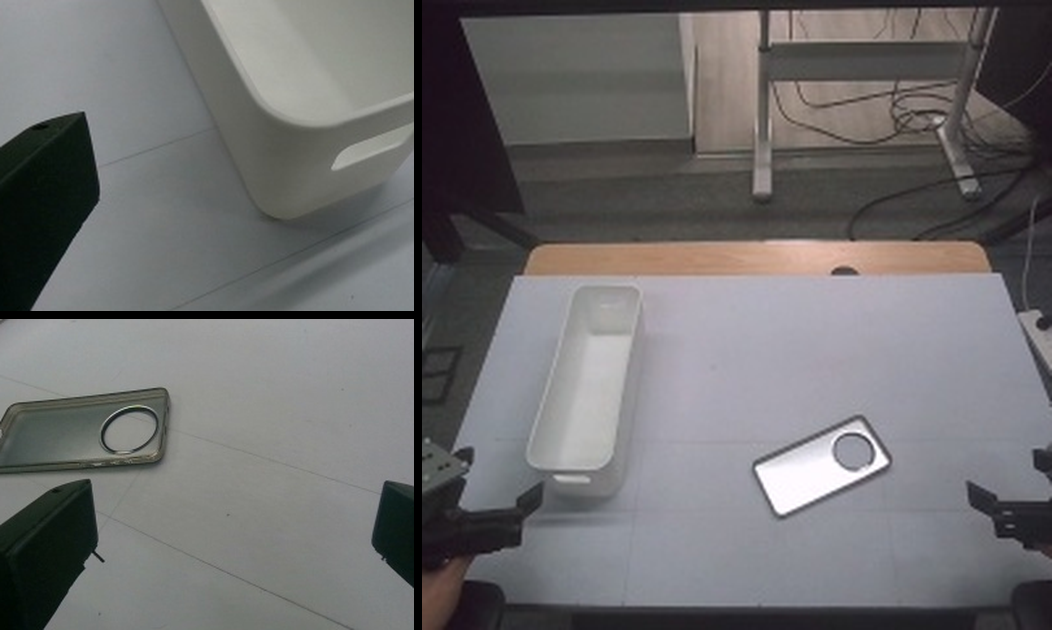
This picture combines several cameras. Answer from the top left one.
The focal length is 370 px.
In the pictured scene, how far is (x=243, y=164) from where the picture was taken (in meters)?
0.184

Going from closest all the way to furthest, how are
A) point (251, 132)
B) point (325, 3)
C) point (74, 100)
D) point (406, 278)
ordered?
point (251, 132) < point (406, 278) < point (325, 3) < point (74, 100)

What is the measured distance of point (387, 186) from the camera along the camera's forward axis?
7.94 inches

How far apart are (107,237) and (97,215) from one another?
0.59 inches

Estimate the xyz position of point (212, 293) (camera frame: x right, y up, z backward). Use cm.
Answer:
(0.3, -6.8, -18.1)

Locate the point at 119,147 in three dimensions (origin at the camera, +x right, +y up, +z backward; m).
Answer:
(-0.053, 0.005, -0.235)

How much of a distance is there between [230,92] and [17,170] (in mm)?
99

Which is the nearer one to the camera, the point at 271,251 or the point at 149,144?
the point at 271,251

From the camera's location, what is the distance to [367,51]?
0.660ft

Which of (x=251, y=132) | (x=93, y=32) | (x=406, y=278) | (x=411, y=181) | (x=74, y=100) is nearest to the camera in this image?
(x=251, y=132)

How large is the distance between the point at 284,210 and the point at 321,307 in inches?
1.95

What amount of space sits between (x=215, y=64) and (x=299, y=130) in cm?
6.5

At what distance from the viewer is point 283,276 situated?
181 millimetres

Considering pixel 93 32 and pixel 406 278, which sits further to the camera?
pixel 93 32

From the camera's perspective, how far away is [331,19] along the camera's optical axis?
0.741 feet

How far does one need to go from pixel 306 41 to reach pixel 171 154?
5.11 inches

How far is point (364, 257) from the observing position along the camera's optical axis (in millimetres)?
181

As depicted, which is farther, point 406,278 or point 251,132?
point 406,278

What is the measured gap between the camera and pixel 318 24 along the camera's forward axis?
0.800 ft

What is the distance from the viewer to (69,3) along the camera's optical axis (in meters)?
0.321

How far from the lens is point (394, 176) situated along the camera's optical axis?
0.672 feet

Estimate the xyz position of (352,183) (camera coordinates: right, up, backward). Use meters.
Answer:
(0.073, -0.014, -0.176)
